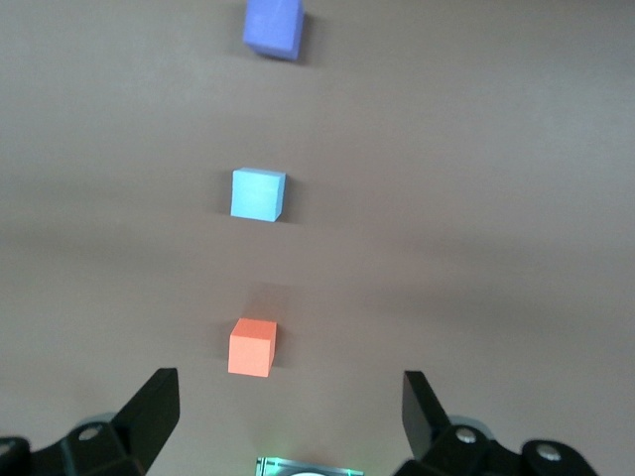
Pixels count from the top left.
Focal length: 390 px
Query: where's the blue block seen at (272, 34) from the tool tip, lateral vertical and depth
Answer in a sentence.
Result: Head 4.2cm to the left, 26.7cm up and 32.0cm forward.
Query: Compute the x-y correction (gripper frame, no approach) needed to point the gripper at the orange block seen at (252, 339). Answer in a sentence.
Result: The sideways and vertical offset from the gripper's axis to the orange block seen at (252, 339) is 8.5cm to the left and 13.3cm down.
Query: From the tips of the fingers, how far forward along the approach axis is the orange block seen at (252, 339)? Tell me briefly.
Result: 38.8cm along the approach axis.
